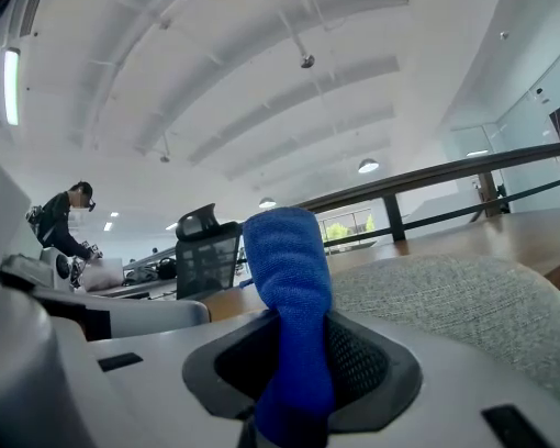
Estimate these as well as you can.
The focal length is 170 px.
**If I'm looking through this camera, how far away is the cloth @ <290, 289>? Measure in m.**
0.092 m.

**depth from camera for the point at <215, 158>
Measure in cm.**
432.1 cm.

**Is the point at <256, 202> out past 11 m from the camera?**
No.

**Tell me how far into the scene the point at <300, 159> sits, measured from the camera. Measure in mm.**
4811 mm.

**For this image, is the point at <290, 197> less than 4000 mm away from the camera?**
No.

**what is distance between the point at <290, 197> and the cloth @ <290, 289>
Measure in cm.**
680.7 cm.

